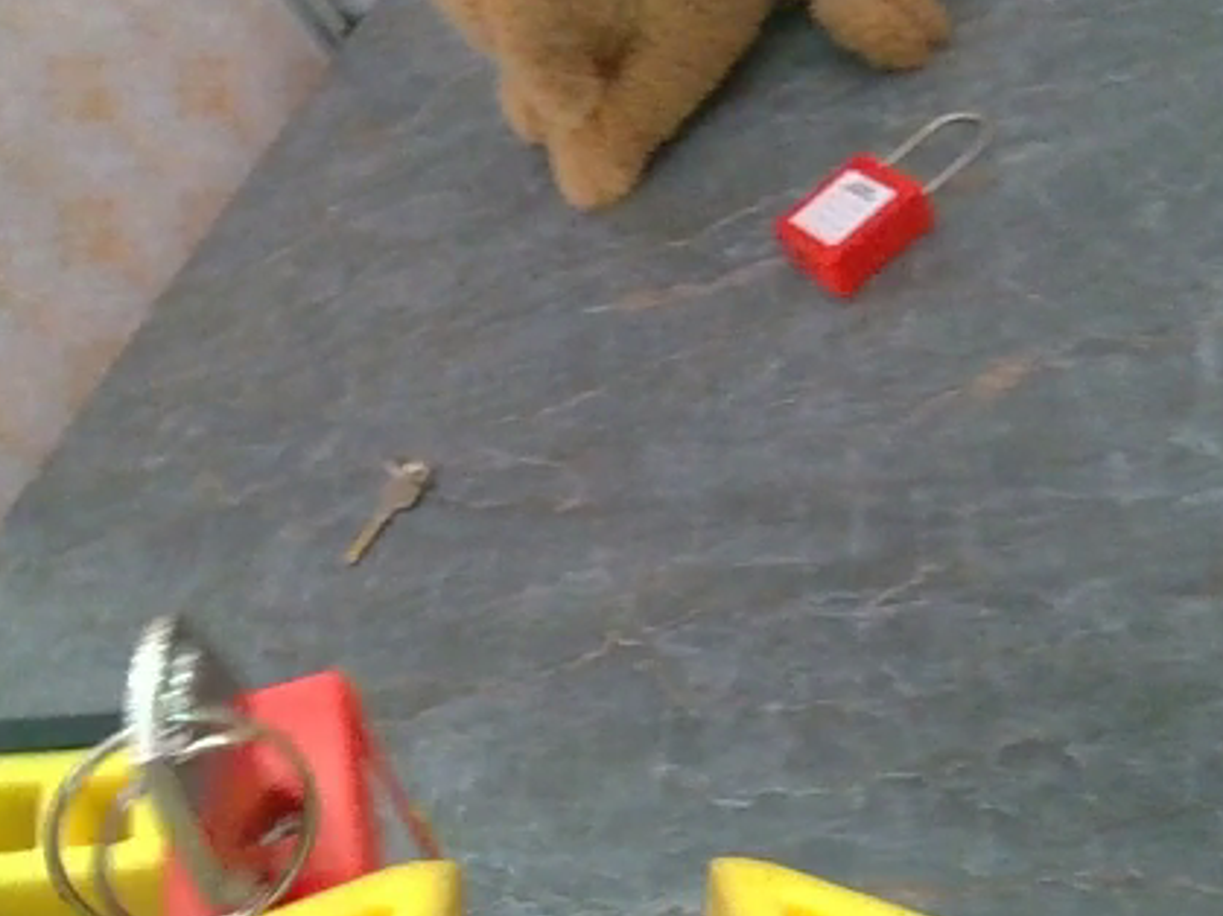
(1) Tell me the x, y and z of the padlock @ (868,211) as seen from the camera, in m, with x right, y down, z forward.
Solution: [0.103, -0.100, 0.414]
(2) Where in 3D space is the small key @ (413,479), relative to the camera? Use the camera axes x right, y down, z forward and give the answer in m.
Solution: [-0.072, -0.003, 0.481]
